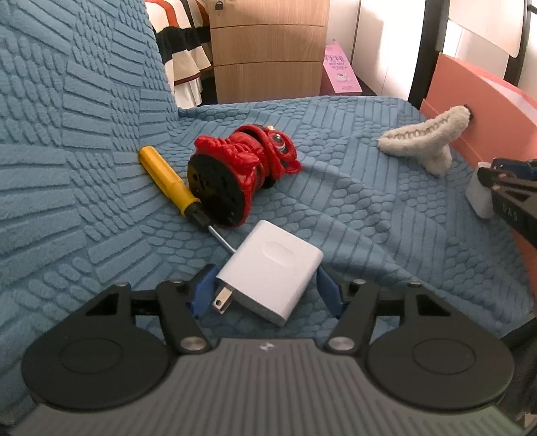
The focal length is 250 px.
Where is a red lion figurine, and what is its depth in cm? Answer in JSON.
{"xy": [245, 168], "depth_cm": 18.5}
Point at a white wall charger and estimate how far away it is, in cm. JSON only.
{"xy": [275, 268], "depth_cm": 13.5}
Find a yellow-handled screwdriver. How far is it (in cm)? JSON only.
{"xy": [168, 181], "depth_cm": 22.3}
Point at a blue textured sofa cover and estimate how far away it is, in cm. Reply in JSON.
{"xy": [352, 201], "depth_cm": 24.0}
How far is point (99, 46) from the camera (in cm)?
14.0
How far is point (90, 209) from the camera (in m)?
0.135
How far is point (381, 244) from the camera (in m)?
0.211
